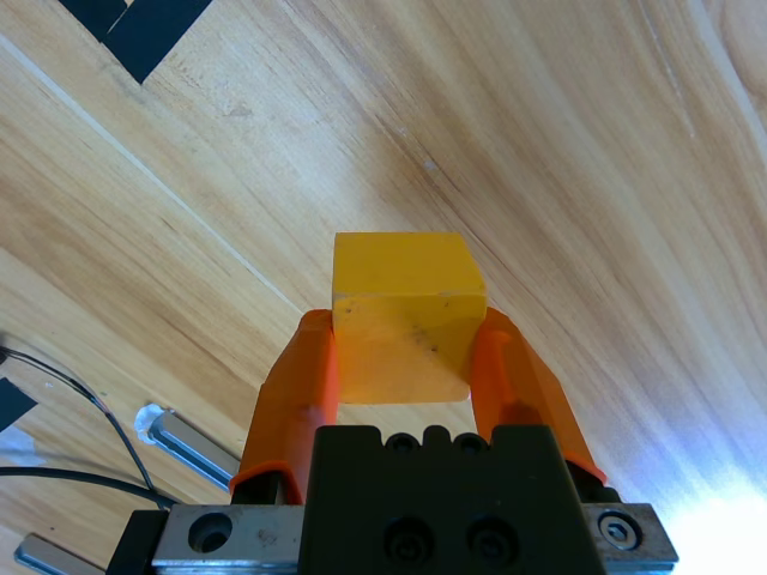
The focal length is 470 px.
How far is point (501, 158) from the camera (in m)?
0.208
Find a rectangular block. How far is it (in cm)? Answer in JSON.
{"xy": [409, 290], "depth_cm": 12.5}
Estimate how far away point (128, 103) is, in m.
0.200
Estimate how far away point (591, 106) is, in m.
0.196
